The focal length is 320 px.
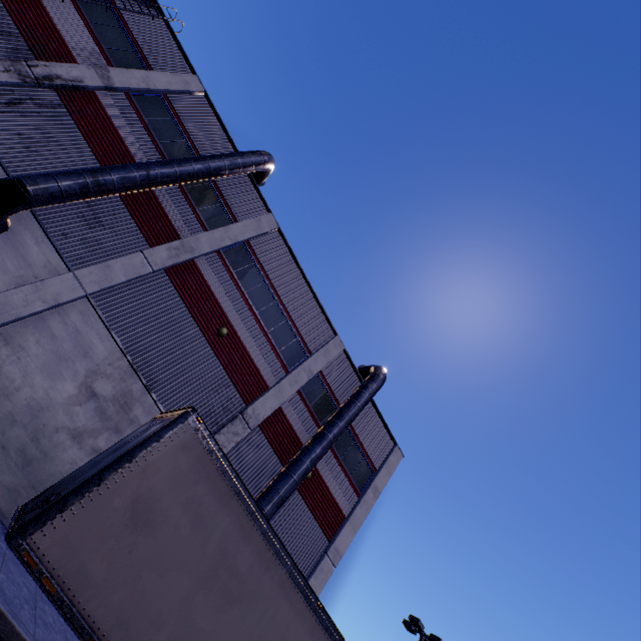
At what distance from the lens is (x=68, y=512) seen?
4641 mm

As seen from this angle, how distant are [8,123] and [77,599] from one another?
1510 cm

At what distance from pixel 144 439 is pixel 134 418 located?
7.40 m

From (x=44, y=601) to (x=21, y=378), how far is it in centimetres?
615

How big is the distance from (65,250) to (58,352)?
370 cm

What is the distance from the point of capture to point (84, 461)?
34.8ft

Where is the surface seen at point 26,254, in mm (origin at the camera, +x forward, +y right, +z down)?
(10898, -9996, -2231)

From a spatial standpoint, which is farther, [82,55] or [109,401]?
[82,55]

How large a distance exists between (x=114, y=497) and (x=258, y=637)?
3662 mm

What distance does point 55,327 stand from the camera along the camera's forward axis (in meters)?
10.9

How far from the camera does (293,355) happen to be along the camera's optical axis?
56.4ft

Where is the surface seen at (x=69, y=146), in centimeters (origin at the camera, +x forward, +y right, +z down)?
(1252, -980, -679)

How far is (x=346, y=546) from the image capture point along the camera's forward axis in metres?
16.0

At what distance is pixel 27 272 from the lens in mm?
10797

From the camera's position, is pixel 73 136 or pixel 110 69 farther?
pixel 110 69

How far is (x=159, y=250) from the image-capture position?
13.6 metres

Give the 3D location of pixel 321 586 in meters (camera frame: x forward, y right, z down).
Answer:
(14.66, 0.02, 12.17)

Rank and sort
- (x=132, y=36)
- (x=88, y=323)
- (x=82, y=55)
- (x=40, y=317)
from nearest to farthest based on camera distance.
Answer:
(x=40, y=317)
(x=88, y=323)
(x=82, y=55)
(x=132, y=36)

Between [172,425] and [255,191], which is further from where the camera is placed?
[255,191]

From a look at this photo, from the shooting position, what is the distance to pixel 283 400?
15.7 metres

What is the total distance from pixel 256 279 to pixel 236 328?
118 inches

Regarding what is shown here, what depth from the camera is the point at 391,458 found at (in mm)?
19594

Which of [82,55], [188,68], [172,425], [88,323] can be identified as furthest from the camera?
[188,68]
